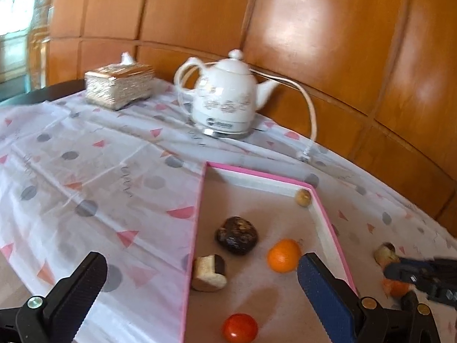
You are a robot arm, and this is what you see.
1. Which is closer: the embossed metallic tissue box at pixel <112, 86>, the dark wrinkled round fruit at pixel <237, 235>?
The dark wrinkled round fruit.
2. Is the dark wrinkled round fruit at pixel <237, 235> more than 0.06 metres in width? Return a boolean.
False
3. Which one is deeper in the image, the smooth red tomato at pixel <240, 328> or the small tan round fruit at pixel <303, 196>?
The small tan round fruit.
